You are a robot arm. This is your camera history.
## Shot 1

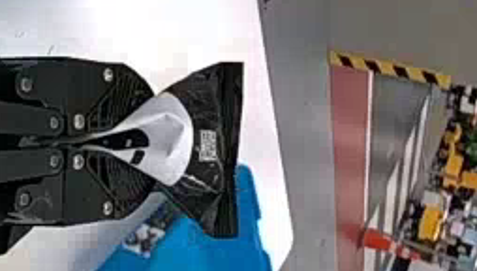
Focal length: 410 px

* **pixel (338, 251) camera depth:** 4.22 m.
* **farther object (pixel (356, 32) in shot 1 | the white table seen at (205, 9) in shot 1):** Pixel (356, 32) in shot 1.
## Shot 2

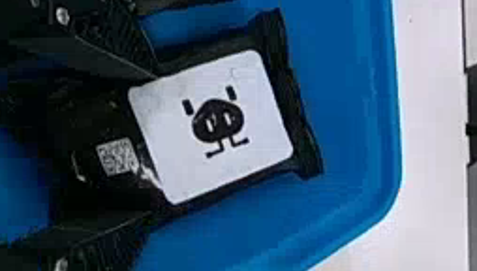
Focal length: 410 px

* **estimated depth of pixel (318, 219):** 0.19 m.
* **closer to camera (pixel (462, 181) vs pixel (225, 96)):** Pixel (225, 96).
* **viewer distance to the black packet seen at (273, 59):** 0.21 m.
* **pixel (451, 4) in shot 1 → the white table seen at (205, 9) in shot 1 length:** 2.07 m.
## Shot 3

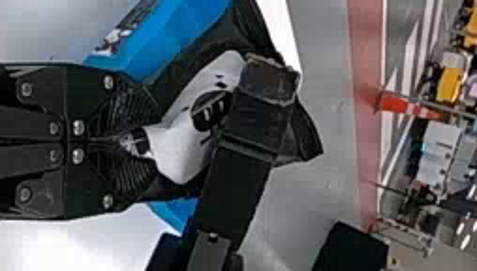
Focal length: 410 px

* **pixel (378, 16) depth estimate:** 3.90 m.
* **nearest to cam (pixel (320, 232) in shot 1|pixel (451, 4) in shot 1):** Pixel (451, 4) in shot 1.
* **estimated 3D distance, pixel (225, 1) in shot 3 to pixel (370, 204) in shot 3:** 6.74 m.
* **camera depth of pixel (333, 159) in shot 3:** 4.04 m.
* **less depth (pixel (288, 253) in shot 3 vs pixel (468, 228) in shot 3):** Pixel (288, 253) in shot 3.
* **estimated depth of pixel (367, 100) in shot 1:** 3.79 m.
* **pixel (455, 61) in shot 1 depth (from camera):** 2.25 m.
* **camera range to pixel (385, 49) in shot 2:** 0.18 m.
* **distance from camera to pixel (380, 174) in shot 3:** 6.46 m.
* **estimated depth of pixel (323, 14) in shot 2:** 0.19 m.
